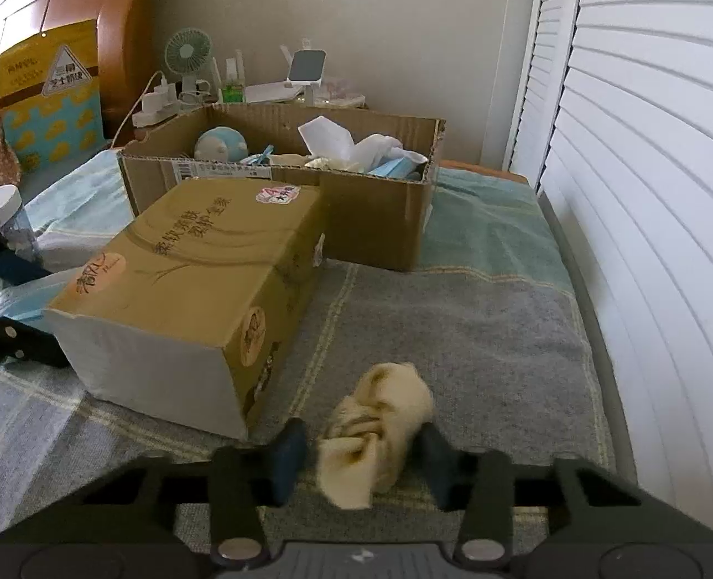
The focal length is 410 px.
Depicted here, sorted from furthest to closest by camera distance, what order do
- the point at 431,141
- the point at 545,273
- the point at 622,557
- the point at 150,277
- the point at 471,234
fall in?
the point at 431,141, the point at 471,234, the point at 545,273, the point at 150,277, the point at 622,557

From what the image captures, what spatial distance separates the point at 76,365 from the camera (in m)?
0.159

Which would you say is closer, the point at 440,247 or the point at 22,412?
the point at 22,412

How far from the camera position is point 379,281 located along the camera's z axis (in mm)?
252

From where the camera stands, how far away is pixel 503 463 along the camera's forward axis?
0.083 m

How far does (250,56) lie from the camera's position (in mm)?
879

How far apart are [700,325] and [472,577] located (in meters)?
0.167

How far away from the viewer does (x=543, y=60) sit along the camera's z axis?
59.7 centimetres

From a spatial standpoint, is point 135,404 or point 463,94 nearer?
point 135,404

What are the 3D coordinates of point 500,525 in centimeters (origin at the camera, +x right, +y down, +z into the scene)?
(2.4, 3.9, 5.8)

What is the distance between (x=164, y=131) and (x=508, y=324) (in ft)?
0.997

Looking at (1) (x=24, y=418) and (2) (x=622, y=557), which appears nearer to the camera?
(2) (x=622, y=557)

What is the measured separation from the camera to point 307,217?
20.2 cm

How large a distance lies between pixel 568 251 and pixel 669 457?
0.220 meters

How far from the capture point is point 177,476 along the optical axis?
74 millimetres

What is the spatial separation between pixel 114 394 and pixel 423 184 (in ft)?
0.631

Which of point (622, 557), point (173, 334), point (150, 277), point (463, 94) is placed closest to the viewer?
point (622, 557)

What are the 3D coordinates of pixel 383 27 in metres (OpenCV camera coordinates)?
(0.056, -0.597, 0.796)

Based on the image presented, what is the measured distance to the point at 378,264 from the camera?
26.2 centimetres

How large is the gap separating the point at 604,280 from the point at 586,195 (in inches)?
3.70

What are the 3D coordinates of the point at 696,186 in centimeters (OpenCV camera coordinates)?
(16.6, -5.7, 14.8)

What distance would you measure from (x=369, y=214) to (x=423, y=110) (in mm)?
776

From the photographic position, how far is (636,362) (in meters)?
0.190
